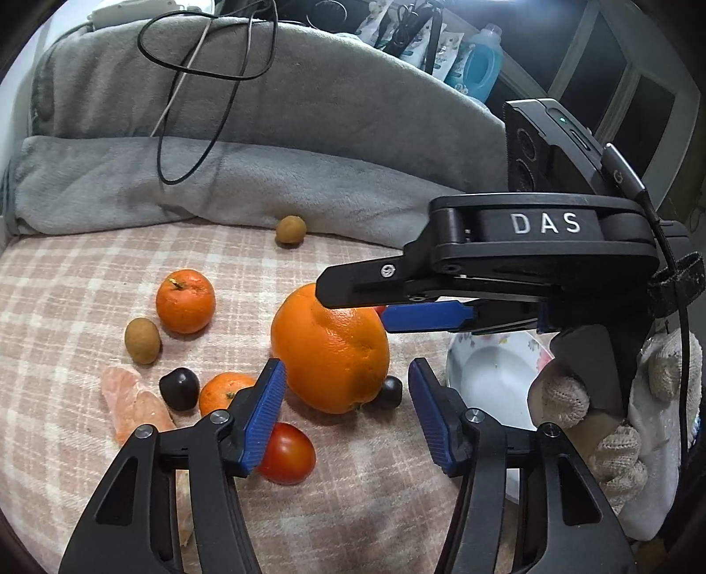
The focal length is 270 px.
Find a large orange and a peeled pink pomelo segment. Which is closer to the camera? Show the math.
Large orange: pixel (334, 353), depth ≈ 12.2 cm
Peeled pink pomelo segment: pixel (133, 405), depth ≈ 9.6 cm
Compare the depths: 9.6 < 12.2
Closer: peeled pink pomelo segment
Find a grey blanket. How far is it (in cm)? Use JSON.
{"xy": [396, 134], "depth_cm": 26.1}
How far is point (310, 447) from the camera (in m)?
0.118
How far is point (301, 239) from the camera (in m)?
0.247
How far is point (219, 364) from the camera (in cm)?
15.1
